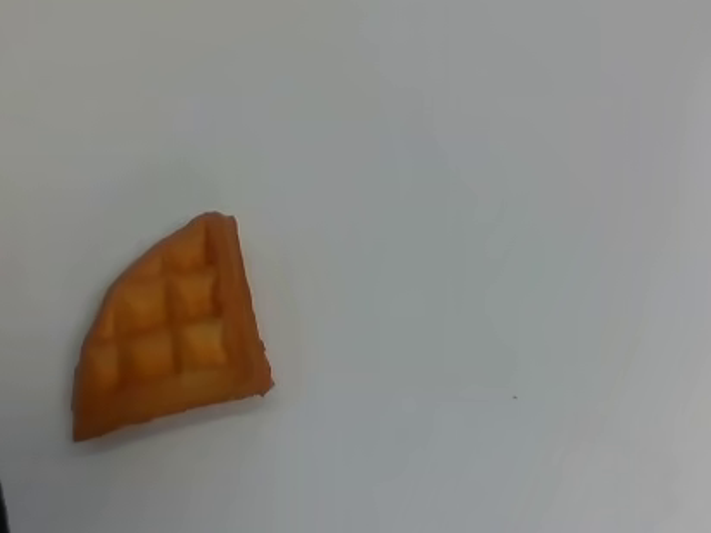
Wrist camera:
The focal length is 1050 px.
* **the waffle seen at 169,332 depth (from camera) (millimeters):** 448
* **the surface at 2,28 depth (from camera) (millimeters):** 541
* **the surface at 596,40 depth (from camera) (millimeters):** 525
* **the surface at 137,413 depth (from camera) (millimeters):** 442
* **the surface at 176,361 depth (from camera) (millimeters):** 444
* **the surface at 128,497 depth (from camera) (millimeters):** 451
